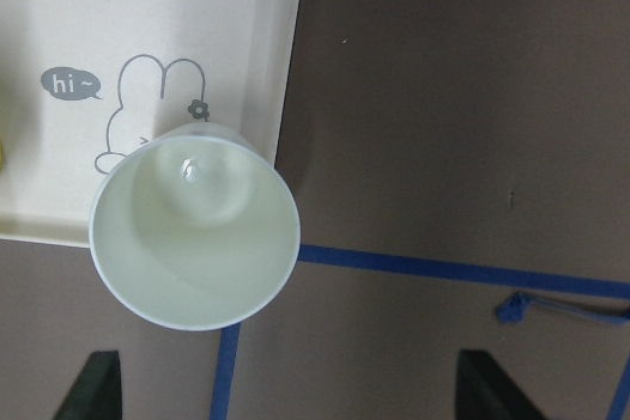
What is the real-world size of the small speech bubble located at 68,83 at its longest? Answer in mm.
~28mm
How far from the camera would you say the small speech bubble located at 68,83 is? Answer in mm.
~270mm
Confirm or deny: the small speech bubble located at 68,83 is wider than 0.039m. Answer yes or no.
No
